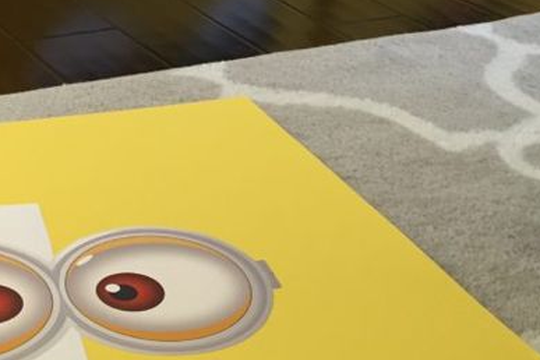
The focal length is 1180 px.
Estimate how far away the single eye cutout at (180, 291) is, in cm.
65.0
